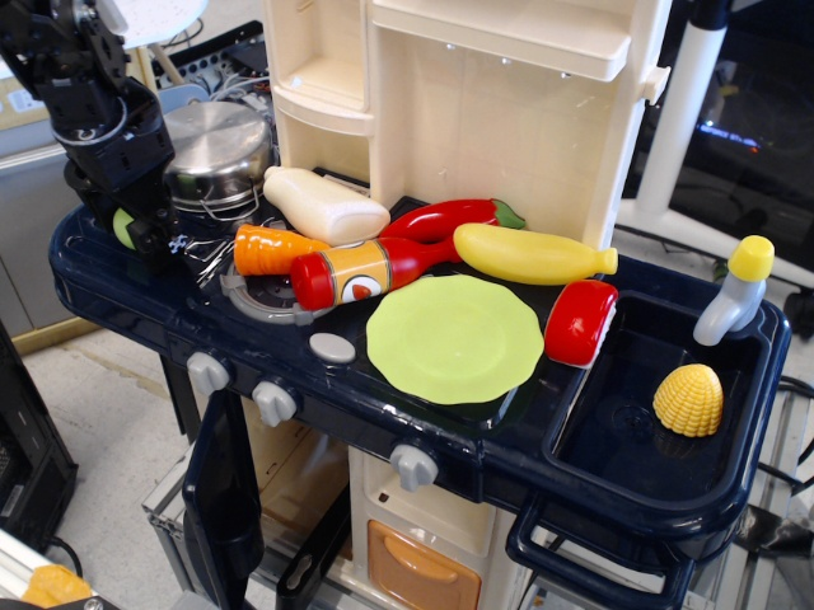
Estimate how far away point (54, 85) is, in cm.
38.4
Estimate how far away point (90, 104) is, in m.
0.396
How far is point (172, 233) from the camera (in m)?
0.451
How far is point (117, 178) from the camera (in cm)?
43.9
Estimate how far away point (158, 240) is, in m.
0.461
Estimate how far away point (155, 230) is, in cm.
45.4
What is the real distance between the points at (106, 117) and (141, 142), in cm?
3.5
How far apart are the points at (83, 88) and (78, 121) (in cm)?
2.4
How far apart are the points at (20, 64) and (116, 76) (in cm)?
4.4
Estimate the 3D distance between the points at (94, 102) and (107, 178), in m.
0.052
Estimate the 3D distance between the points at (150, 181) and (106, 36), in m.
0.091
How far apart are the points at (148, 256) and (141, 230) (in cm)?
2.4
